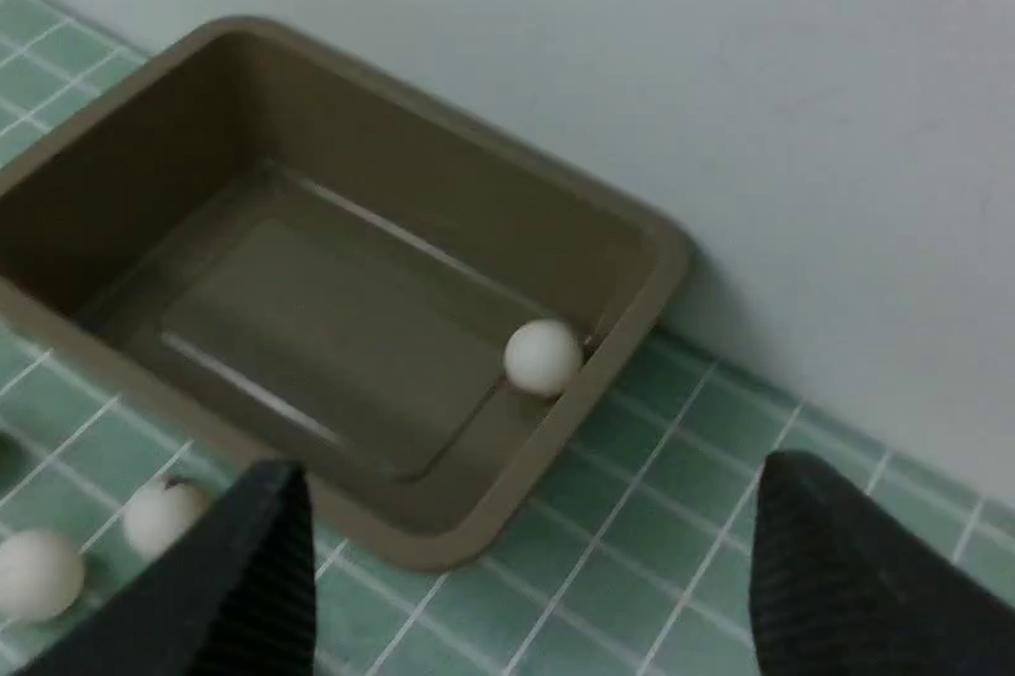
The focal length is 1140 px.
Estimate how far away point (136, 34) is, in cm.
74.7
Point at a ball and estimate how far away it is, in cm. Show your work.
Position in the image: (545, 348)
Opposite edges: (517, 388), (566, 324)
Span in the image = sqrt((566 - 517)**2 + (388 - 324)**2) = 81 px
Actual span ~ 4.1 cm
Distance from the camera = focal length * actual span / span in the image = 1140 * 4.1 / 81 = 57.7 cm
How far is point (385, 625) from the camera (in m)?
0.516
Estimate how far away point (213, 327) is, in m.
0.608
